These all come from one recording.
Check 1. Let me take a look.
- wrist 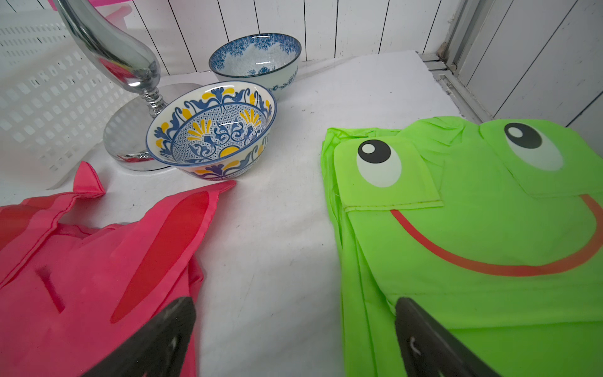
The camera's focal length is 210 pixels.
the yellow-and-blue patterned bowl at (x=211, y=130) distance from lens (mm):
246
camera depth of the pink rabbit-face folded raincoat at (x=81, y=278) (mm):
154
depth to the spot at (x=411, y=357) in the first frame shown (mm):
83
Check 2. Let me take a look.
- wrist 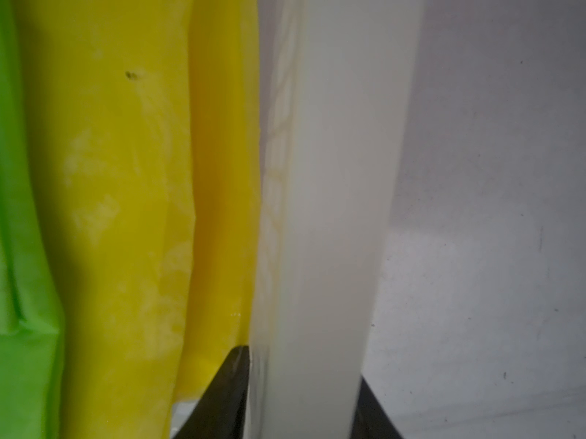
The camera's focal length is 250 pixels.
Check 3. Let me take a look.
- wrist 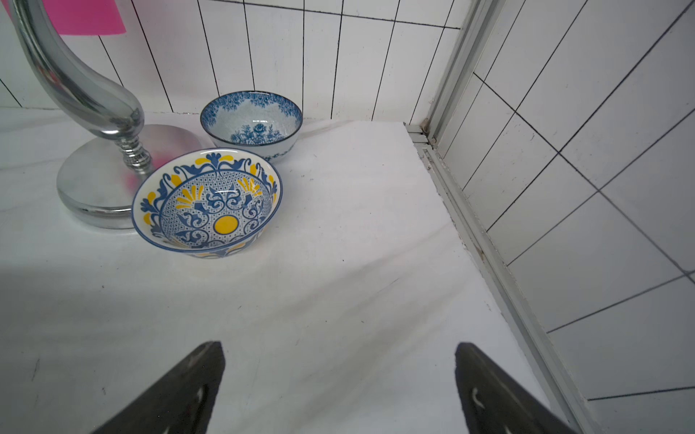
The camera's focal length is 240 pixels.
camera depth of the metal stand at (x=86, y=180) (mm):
251
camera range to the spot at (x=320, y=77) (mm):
385
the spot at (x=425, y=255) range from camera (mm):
277
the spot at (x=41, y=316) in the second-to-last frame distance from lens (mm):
106
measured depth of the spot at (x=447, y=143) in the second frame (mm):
138
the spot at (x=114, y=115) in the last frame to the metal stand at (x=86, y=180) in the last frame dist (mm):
86
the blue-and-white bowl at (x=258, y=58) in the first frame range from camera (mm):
306
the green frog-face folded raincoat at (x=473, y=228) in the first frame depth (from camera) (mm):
149
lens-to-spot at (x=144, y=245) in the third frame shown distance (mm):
240
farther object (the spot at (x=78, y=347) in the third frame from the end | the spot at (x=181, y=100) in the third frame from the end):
spot at (x=181, y=100) in the third frame from the end
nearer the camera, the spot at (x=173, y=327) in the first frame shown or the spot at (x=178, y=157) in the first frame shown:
spot at (x=173, y=327) in the first frame shown
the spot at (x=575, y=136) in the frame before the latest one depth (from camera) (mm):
135
